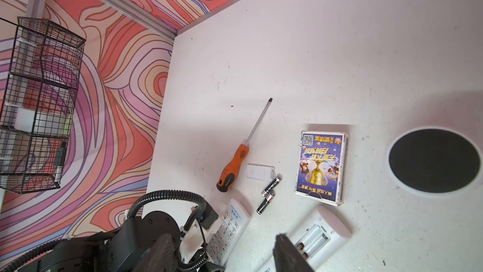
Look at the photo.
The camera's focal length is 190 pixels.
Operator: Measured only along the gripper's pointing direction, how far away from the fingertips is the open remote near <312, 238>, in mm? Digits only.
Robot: 109
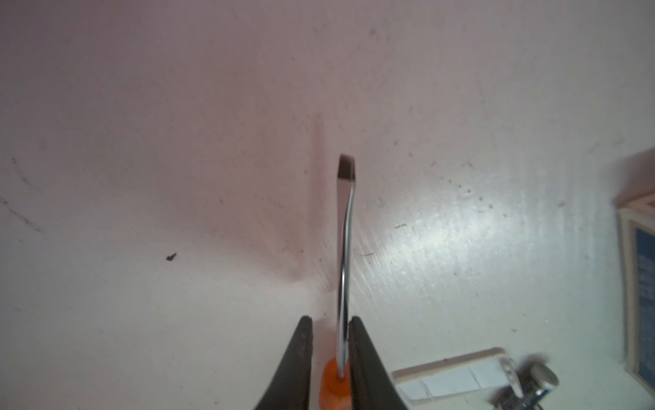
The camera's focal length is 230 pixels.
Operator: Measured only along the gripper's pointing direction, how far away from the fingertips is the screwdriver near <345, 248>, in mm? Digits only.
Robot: 18
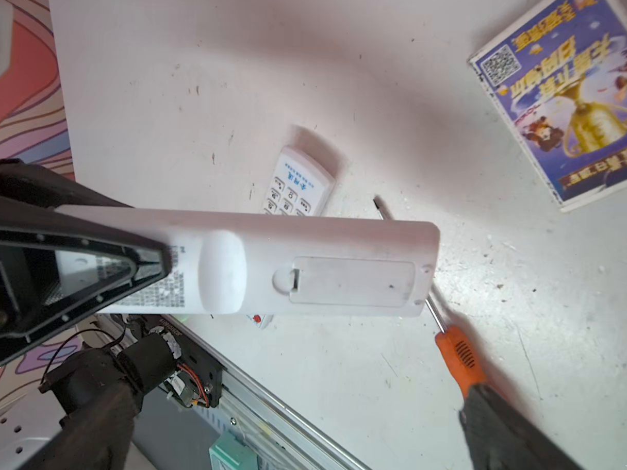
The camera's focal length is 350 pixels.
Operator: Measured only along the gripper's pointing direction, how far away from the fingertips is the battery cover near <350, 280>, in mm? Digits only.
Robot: 69
